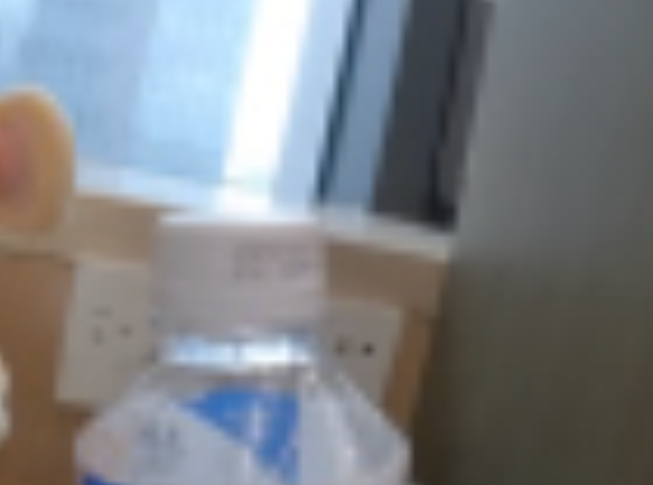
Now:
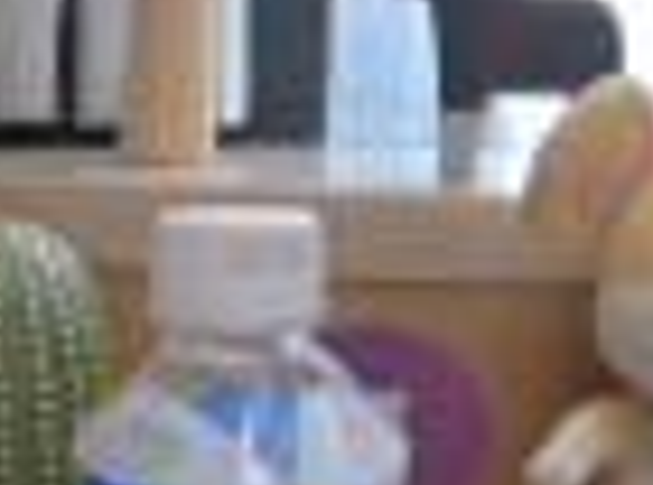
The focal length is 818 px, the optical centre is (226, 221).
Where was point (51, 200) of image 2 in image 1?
out of view
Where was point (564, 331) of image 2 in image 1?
out of view
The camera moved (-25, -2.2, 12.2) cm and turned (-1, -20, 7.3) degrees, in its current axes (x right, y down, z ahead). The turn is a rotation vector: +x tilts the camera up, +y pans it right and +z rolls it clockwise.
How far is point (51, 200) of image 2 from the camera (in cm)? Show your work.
Same point in image 1: out of view, so can't triangulate
Estimated depth ≈ 37.8 cm
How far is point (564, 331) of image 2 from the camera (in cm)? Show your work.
Same point in image 1: out of view, so can't triangulate
Estimated depth ≈ 36.9 cm
